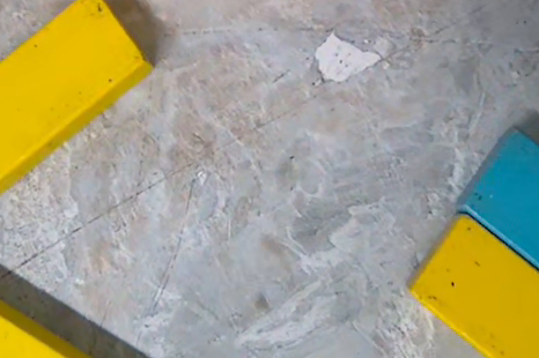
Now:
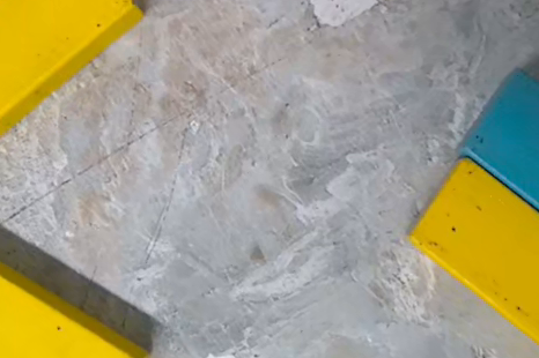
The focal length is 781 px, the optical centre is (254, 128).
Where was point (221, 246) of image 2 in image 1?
[227, 295]
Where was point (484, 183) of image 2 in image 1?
[481, 238]
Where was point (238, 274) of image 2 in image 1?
[243, 322]
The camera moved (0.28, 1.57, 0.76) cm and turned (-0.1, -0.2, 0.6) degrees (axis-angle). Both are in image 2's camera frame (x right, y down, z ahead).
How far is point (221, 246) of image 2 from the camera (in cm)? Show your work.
Same point in image 1: (227, 295)
Lens distortion: small, but non-square pixels can throw off triangulation
Depth: about 24.6 cm
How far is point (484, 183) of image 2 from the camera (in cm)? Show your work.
Same point in image 1: (481, 238)
Lens distortion: small, but non-square pixels can throw off triangulation
Depth: about 23.2 cm
